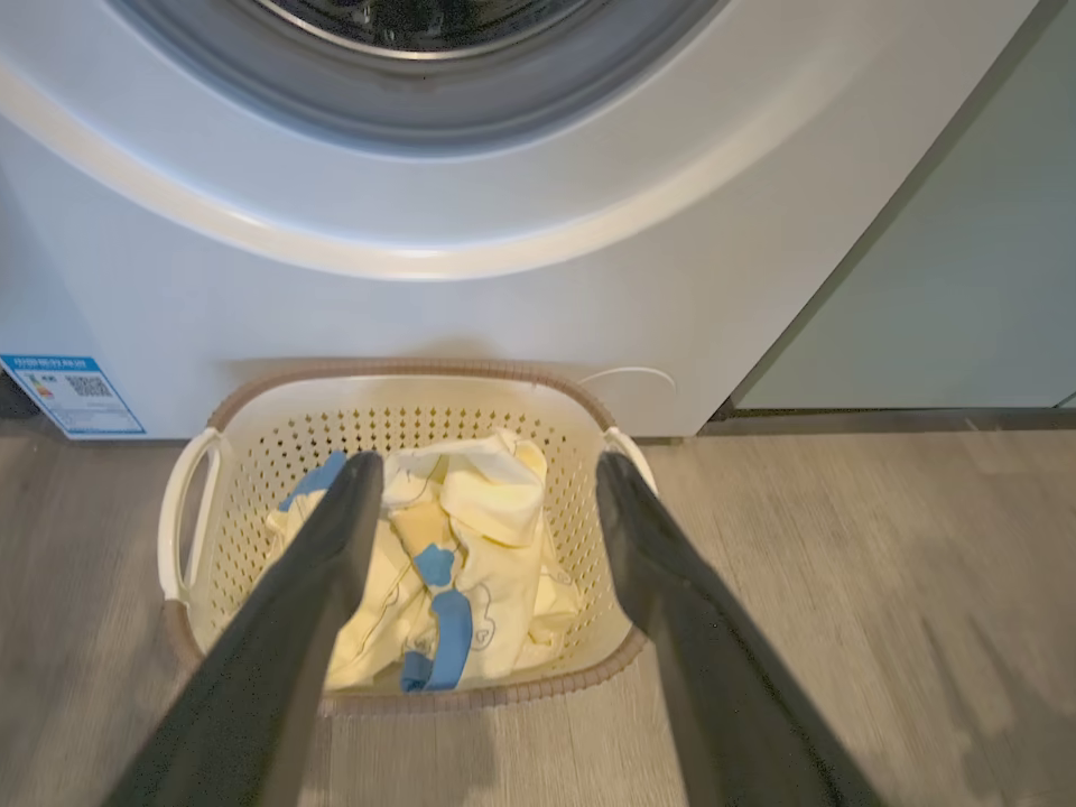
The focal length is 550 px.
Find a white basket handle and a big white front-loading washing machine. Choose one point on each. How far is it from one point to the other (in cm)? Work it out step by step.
White basket handle: at (207, 446), depth: about 36.3 cm
Big white front-loading washing machine: at (238, 186), depth: about 30.8 cm
Gap in the image plane: about 15.9 cm
Depth gap = 36.3 - 30.8 = 5.5 cm
Straight-line distance = sqrt(gap in the image plane^2 + depth gap^2) = sqrt(15.9^2 + 5.5^2) = 16.8 cm
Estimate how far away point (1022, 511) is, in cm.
60.6
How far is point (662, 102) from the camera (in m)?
0.29
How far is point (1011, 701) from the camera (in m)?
0.47
